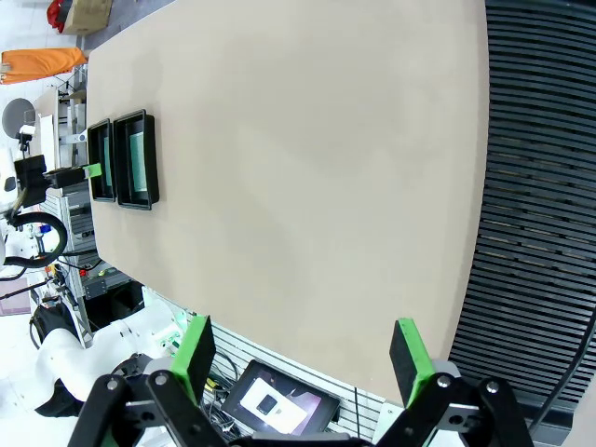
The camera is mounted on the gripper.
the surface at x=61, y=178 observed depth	48 centimeters.
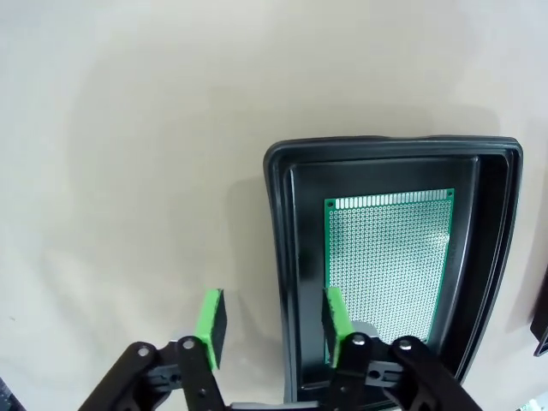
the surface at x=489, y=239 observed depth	15 centimeters.
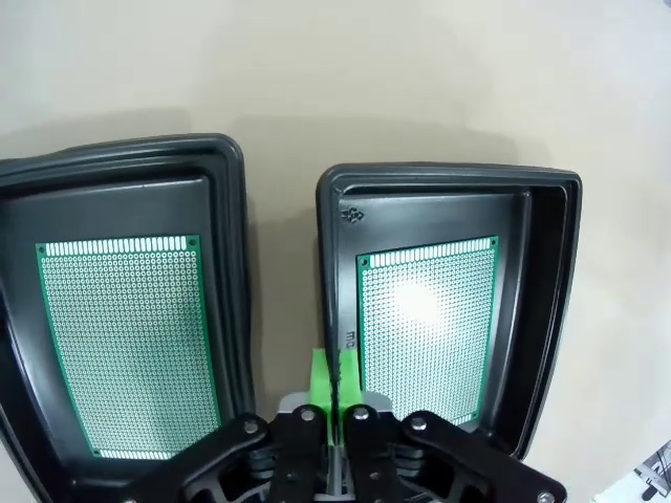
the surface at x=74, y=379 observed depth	15 centimeters.
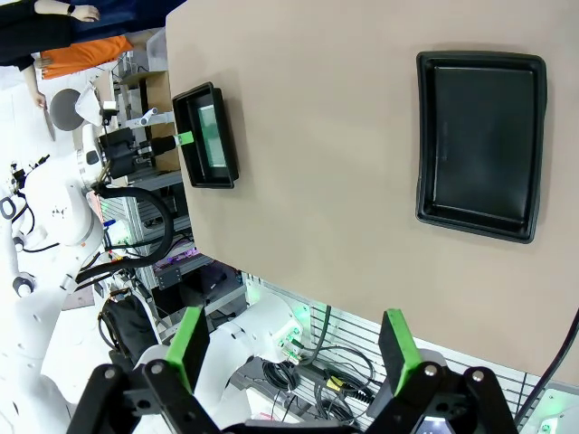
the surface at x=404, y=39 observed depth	31 centimeters.
